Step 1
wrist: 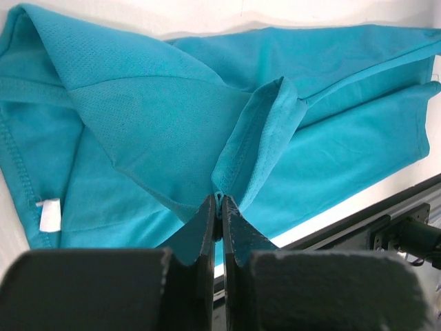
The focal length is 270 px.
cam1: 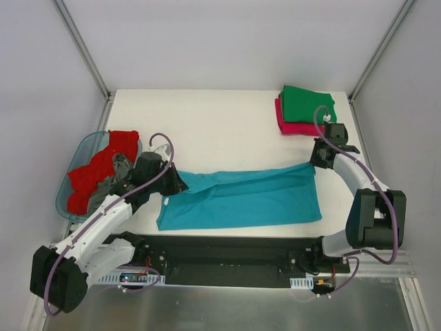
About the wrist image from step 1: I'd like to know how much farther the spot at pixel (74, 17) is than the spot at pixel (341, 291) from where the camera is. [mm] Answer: The depth gap between the spot at pixel (341, 291) and the farther spot at pixel (74, 17) is 156 millimetres.
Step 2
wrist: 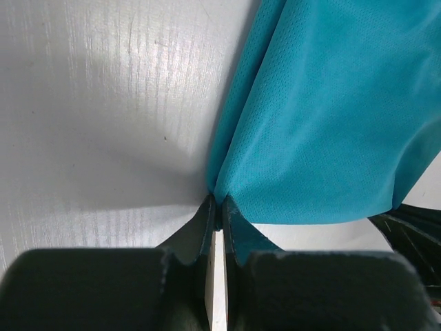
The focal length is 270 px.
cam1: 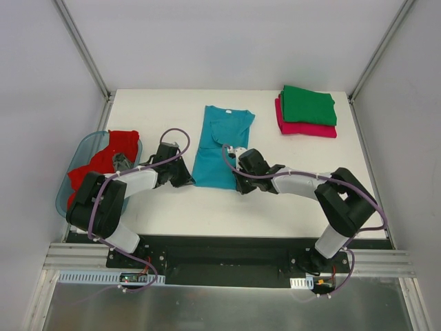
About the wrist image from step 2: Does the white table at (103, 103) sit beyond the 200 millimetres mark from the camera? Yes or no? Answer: no
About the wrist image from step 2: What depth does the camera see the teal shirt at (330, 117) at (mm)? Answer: The distance from the camera to the teal shirt at (330, 117) is 159 millimetres.
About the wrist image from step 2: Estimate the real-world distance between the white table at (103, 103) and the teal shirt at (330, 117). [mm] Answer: Taking depth into account, the white table at (103, 103) and the teal shirt at (330, 117) are 124 millimetres apart.
